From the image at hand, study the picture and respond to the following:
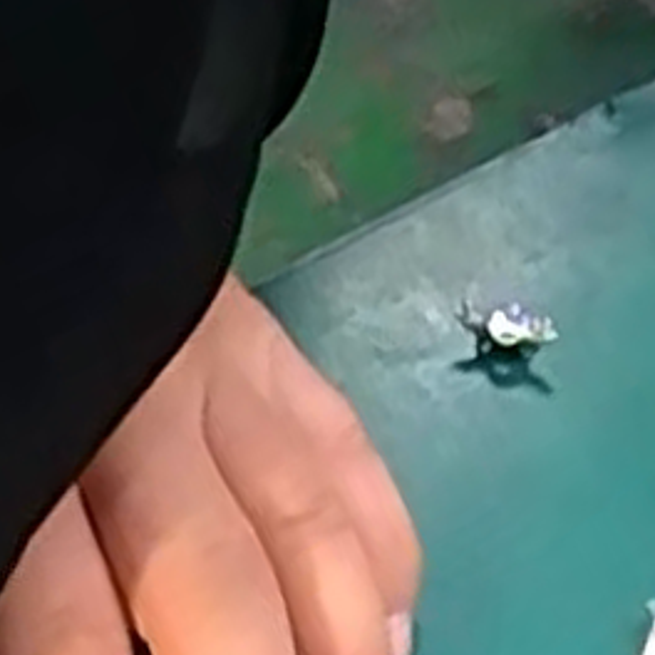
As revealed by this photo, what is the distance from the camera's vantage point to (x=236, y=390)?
259 mm

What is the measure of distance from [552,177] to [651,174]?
0.79 inches

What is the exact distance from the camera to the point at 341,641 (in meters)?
0.239

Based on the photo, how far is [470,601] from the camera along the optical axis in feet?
0.899

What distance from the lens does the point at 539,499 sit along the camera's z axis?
0.288 m

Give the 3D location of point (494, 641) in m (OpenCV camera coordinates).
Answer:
(0.027, 0.051, 0.267)

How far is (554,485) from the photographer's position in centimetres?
29.0

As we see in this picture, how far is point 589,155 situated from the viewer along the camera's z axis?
34.4 centimetres

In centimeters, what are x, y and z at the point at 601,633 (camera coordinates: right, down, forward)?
(4.4, 4.9, 26.6)

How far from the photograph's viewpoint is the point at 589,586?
274 mm

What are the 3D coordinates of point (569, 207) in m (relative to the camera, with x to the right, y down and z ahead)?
(0.048, -0.024, 0.336)

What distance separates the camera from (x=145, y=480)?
0.235m

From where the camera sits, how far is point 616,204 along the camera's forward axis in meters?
0.335

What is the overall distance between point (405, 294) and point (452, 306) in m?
0.011
